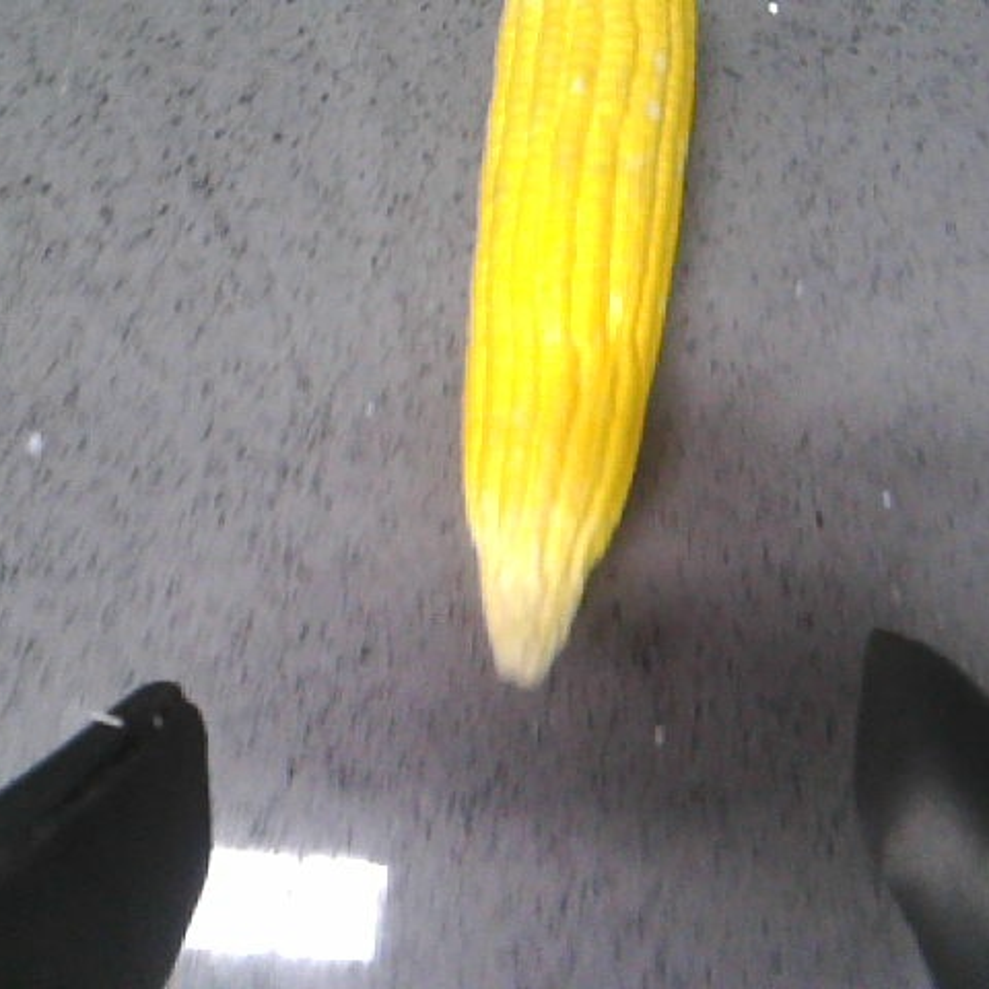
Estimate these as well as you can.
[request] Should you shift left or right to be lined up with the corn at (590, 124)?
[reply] right
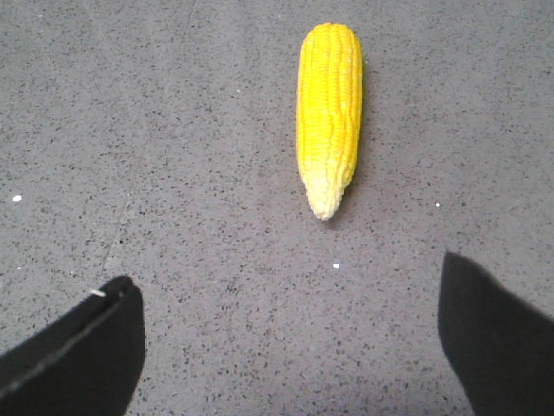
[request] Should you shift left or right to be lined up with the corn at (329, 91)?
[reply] right
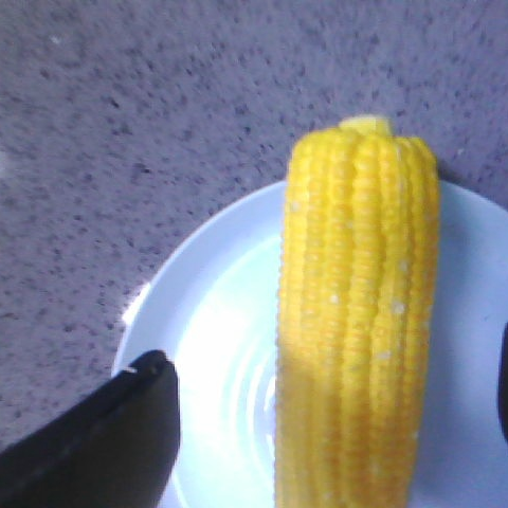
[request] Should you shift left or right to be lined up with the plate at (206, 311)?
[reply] left
